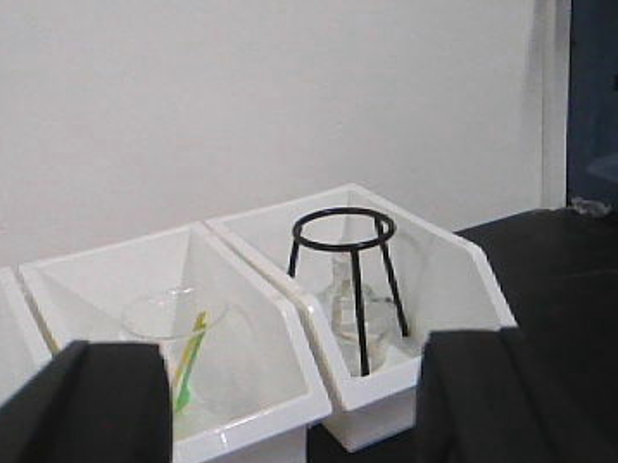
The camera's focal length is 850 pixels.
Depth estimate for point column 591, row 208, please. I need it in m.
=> 0.974 metres.
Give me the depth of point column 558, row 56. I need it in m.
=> 0.940 metres.
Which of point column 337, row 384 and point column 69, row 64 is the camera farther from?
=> Point column 69, row 64.
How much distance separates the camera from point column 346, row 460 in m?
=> 0.608 metres.
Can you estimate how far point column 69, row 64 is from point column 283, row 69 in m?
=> 0.202 metres.
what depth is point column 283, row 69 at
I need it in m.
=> 0.801 metres.
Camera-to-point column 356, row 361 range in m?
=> 0.653 metres.
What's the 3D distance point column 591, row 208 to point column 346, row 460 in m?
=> 0.505 metres.
